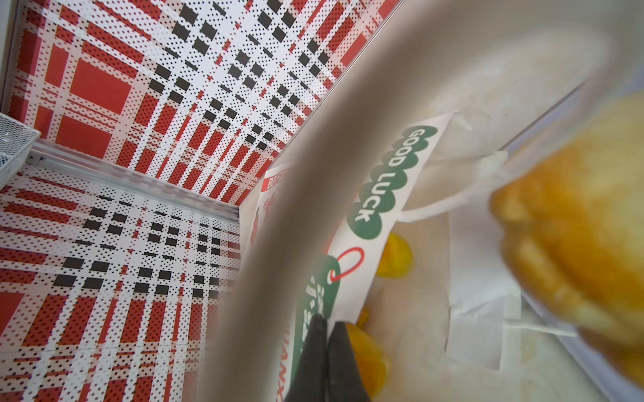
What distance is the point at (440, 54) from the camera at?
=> 324mm
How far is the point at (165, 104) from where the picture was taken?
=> 465mm
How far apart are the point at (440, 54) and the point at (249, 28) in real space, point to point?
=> 346mm
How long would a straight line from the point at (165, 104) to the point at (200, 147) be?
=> 108mm
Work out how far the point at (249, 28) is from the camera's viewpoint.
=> 432mm
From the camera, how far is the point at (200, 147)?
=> 547mm
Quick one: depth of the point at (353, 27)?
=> 490mm
